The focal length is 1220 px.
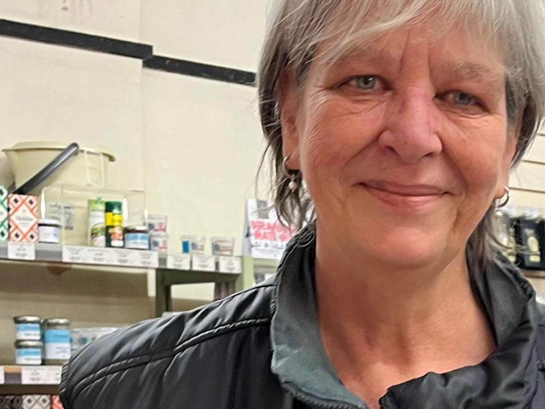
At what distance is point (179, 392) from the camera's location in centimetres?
140

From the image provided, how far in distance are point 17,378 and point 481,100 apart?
10.5ft

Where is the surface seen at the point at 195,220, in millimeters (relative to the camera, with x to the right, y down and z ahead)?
(-333, 71, 5407)

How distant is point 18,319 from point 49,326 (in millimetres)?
114

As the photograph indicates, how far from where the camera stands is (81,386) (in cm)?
146

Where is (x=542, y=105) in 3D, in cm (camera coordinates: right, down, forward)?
(32, -12, 145)

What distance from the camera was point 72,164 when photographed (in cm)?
461

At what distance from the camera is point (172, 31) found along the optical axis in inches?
213

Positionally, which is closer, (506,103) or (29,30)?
(506,103)

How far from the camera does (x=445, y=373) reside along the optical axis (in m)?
1.39

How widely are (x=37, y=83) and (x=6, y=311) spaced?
90 centimetres

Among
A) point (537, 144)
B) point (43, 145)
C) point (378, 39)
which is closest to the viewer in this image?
point (378, 39)

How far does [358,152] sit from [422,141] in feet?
0.24

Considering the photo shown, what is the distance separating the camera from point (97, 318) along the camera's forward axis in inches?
200

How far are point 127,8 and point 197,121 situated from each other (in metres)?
0.59

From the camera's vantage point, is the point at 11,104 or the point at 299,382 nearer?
the point at 299,382

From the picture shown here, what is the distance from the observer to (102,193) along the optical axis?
183 inches

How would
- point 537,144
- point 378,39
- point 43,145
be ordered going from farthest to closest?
1. point 537,144
2. point 43,145
3. point 378,39

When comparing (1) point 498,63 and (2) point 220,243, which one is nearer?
(1) point 498,63

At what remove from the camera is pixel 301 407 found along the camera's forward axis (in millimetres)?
1360

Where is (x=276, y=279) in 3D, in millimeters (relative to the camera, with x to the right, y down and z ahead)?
(5, 90, 1475)

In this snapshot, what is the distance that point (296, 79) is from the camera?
1422mm

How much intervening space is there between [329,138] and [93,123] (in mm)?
3805
